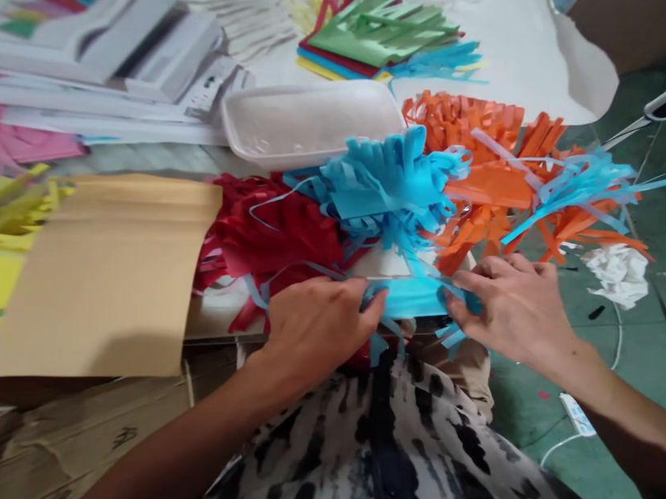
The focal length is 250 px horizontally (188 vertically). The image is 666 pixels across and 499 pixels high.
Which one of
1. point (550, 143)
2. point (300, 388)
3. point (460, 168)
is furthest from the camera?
point (550, 143)

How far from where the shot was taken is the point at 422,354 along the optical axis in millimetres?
456

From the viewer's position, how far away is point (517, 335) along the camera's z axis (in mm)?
183

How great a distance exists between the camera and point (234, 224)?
27.7 centimetres

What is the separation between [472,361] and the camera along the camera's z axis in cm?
41.6

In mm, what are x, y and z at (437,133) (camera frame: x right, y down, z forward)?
(138, -203, 330)

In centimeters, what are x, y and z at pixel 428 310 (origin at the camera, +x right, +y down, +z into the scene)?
(10.8, 9.1, 26.8)

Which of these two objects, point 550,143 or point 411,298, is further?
point 550,143

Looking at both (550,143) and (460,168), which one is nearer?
(460,168)

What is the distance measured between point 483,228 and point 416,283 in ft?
0.419

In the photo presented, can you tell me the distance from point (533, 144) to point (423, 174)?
0.207 metres

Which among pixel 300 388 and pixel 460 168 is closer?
pixel 300 388

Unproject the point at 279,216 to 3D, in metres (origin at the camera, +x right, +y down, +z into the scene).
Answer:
(-0.054, -0.045, 0.286)

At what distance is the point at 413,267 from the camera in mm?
285

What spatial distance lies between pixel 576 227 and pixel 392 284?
0.240 m

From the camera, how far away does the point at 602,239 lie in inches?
10.52

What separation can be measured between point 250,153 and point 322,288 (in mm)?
221

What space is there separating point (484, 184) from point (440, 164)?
0.207 ft

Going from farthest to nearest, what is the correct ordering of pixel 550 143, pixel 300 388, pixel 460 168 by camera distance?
1. pixel 550 143
2. pixel 460 168
3. pixel 300 388

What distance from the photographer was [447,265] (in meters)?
0.281

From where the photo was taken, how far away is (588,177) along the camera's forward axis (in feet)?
0.815

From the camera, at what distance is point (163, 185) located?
0.990 ft

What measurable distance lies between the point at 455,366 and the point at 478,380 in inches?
2.24
